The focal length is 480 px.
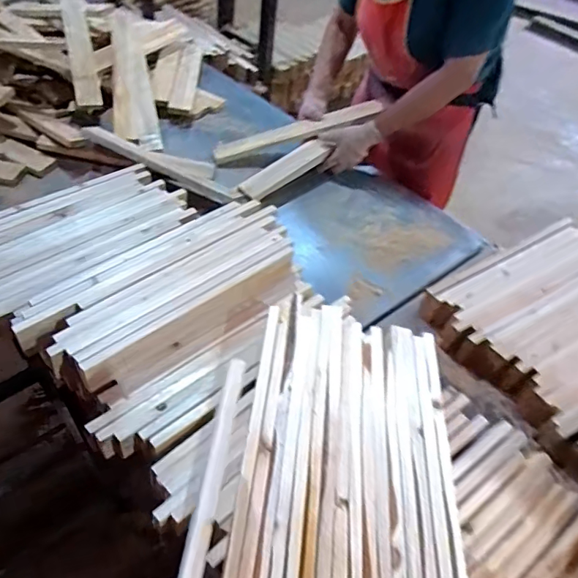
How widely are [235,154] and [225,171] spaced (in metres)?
0.06

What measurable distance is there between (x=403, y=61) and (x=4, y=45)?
107.7 cm

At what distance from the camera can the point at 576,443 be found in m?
0.88

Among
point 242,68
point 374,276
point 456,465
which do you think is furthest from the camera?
point 242,68

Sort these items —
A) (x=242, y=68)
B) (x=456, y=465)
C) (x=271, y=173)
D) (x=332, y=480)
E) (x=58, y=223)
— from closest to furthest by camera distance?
(x=332, y=480) → (x=456, y=465) → (x=58, y=223) → (x=271, y=173) → (x=242, y=68)

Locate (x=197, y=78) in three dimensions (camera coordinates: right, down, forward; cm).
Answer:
(-29.9, -64.5, 157.6)

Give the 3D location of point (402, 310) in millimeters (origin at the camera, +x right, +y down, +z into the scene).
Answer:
(241, 55, 1103)

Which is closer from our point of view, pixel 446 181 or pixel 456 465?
pixel 456 465

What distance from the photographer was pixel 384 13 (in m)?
1.34

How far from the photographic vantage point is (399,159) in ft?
5.28

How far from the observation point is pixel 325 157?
4.461 feet

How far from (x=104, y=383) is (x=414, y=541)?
0.53m

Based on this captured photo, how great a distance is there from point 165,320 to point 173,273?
10.8 centimetres

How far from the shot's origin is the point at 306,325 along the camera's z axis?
846 mm

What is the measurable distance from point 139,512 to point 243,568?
84.6cm

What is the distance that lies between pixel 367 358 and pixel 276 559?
14.25 inches

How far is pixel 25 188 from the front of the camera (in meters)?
1.18

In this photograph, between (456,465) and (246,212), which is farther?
(246,212)

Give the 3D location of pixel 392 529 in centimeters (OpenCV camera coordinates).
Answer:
(13.6, 32.3, 62.8)

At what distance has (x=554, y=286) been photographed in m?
1.10

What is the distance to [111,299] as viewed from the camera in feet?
2.69

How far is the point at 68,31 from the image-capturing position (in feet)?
4.72
